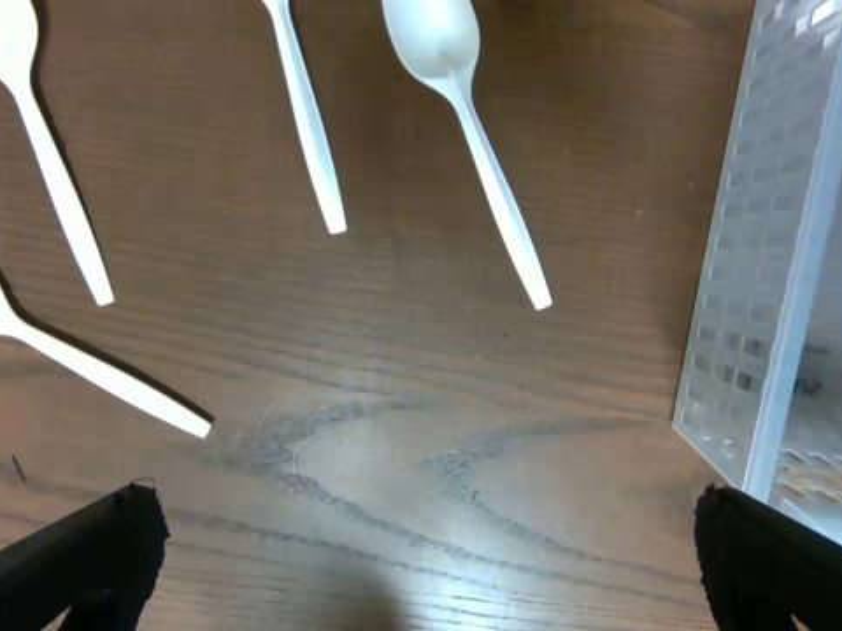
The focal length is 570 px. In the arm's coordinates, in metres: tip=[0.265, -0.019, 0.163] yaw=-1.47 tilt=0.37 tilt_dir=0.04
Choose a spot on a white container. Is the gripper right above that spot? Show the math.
White container: pixel (827, 412)
Going straight down, the gripper lands at: (412, 354)
Offset right in the image: about 0.200 m
Offset up in the image: about -0.026 m
Image right, in the arm's axes = (cos(yaw), sin(yaw)) = (cos(-1.47), sin(-1.47)) = (0.101, -0.995)
Image up, in the arm's axes = (-sin(yaw), cos(yaw)) = (0.995, 0.101)
Move = offset right * image right + offset up * image up = 0.200 * (0.101, -0.995) + (-0.026) * (0.995, 0.101) = (-0.006, -0.202) m
Target = tip + move = (0.265, -0.019) + (-0.006, -0.202) = (0.259, -0.221) m
Distance to move = sqrt((-0.006)^2 + (-0.202)^2) = 0.202 m
Lined up (within 0.02 m)? 0.202 >= 0.02, so no
